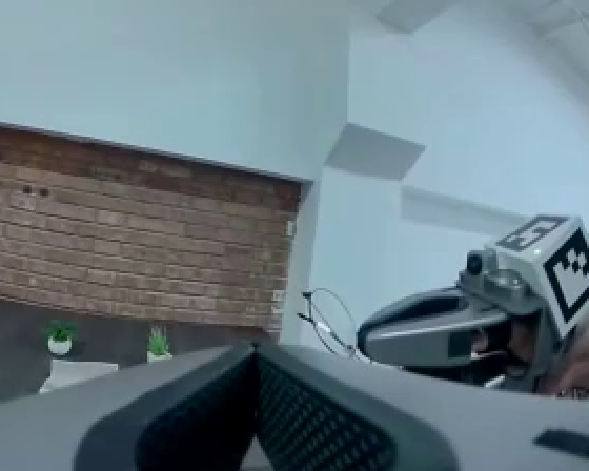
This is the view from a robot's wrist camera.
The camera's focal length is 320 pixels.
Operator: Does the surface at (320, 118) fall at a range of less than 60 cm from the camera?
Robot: Nope.
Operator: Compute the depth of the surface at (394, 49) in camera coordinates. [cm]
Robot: ~118.0 cm.
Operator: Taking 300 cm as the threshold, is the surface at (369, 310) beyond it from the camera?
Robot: Nope.
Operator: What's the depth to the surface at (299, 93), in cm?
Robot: ~124.1 cm.
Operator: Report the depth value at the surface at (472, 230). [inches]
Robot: ~69.0 in.
